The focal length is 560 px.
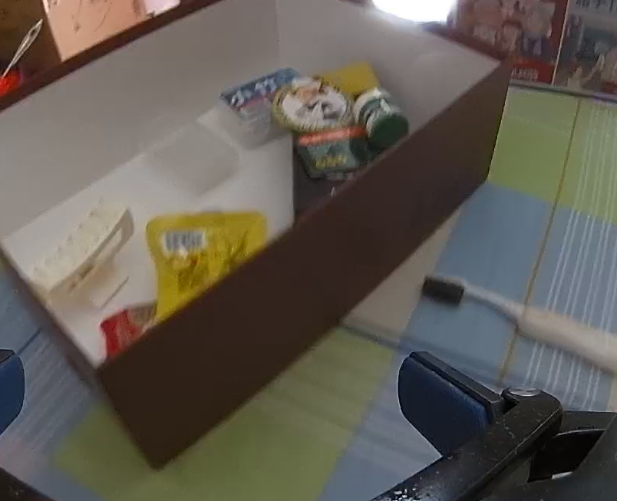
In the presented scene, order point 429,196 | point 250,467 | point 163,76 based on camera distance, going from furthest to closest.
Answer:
point 163,76 → point 429,196 → point 250,467

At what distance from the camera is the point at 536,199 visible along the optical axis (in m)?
0.45

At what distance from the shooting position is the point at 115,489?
0.29m

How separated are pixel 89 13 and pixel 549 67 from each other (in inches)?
41.15

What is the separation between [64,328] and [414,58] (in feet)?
1.12

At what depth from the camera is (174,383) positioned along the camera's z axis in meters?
0.26

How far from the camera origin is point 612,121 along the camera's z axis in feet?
1.69

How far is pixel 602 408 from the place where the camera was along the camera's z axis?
0.33 m

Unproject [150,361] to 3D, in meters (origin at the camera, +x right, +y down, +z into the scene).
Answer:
(-0.067, 0.049, 0.238)

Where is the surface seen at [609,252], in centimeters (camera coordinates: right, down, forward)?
(23.9, 0.5, 40.8)

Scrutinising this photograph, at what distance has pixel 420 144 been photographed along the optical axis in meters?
0.33

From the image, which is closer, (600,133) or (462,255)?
(462,255)

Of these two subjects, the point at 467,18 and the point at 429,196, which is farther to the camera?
the point at 467,18

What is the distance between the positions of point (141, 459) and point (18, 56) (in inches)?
39.65

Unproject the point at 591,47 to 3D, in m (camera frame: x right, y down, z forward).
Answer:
(0.291, -0.194, 0.501)

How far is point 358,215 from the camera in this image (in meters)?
0.31

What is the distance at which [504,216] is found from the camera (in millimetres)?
437

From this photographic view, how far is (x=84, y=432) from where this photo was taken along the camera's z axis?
31.8 centimetres

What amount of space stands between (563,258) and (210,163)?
0.977 ft

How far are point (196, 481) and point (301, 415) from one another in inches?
2.87

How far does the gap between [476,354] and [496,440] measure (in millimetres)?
292

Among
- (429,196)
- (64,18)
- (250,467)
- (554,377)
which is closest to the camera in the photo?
(250,467)

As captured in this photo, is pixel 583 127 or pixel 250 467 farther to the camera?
pixel 583 127
